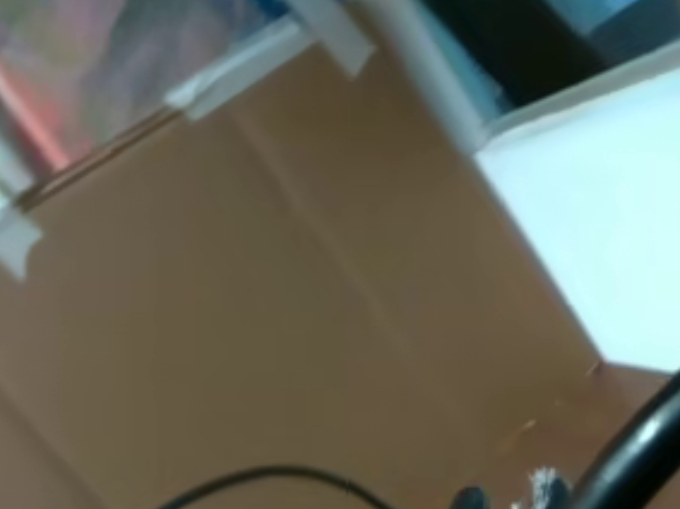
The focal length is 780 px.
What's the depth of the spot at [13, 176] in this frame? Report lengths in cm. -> around 92.8 centimeters
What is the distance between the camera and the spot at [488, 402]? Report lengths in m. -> around 1.029 meters
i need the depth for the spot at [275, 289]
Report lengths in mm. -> around 975 millimeters
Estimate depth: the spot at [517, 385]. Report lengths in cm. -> around 104.1 centimeters
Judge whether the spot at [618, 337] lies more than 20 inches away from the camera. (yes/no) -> yes
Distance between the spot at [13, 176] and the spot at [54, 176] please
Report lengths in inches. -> around 1.5 inches
